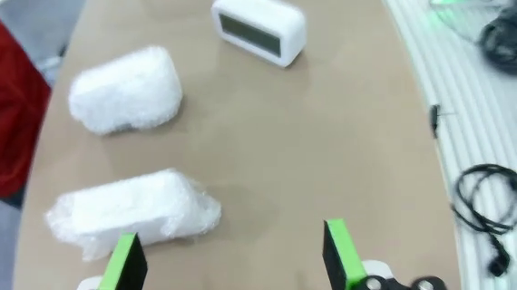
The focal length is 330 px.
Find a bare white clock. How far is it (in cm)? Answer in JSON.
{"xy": [260, 25], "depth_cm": 41.5}
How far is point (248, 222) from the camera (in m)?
0.37
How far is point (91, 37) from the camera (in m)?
0.58
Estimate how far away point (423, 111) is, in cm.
38.9
